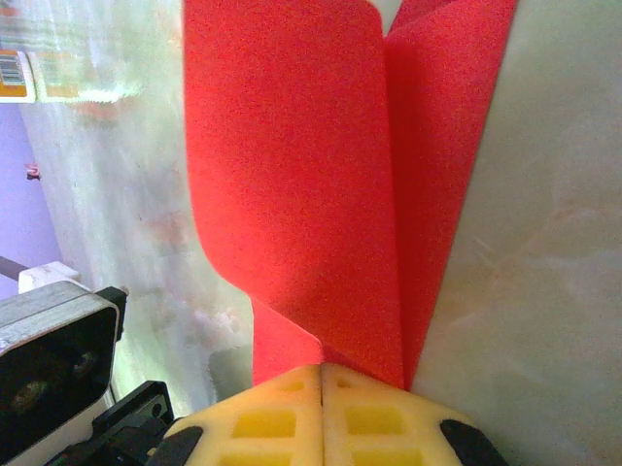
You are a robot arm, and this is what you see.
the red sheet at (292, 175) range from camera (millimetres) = 68
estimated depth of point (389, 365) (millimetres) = 76
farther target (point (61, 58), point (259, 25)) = point (61, 58)
